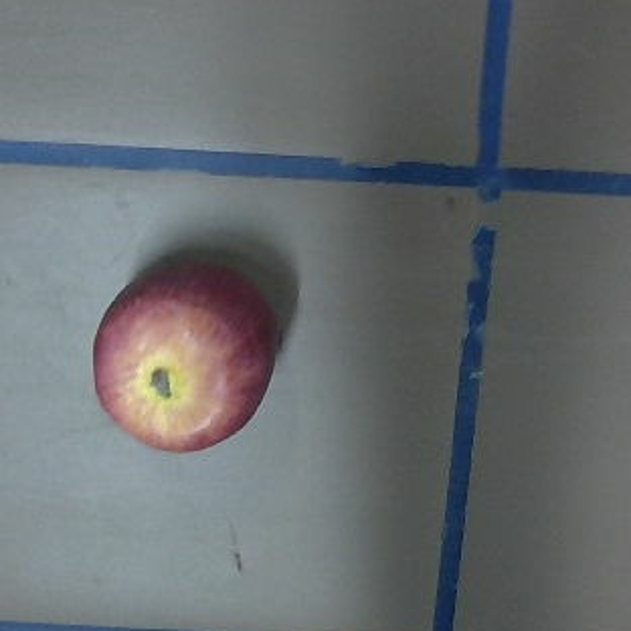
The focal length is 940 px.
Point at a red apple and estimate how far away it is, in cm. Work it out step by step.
Location: (185, 346)
Edge pixels: (141, 440), (227, 268)
Apparent size = √((227 − 141)² + (440 − 268)²) = 192 px
True size ≈ 8.0 cm
Depth = focal length × true size / apparent size = 940 × 8.0 / 192 = 39.2 cm
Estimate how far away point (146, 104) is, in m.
0.40
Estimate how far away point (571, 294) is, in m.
0.42
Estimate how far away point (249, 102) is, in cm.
39.7
